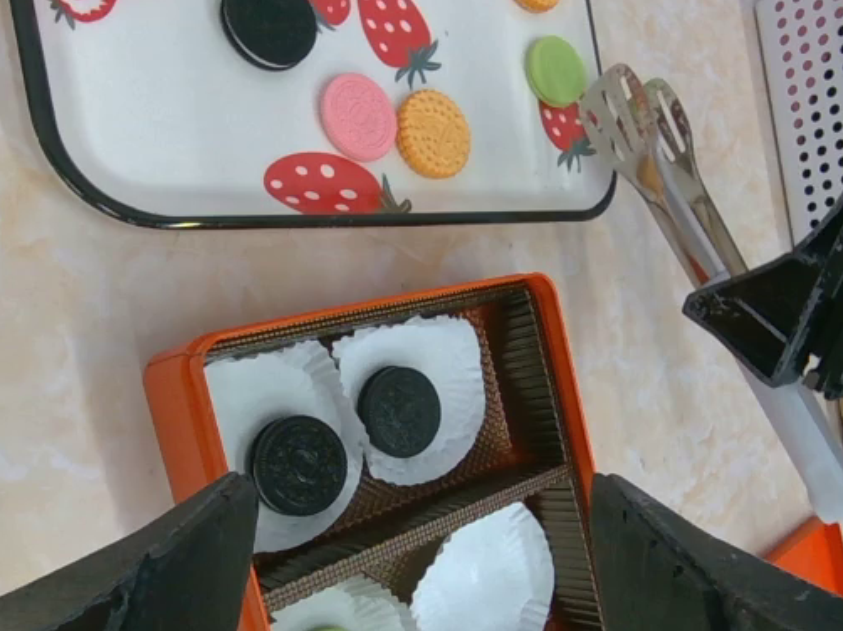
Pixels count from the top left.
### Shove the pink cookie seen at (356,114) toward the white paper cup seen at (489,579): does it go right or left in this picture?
Right

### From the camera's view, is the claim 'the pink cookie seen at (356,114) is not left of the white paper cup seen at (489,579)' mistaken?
Yes

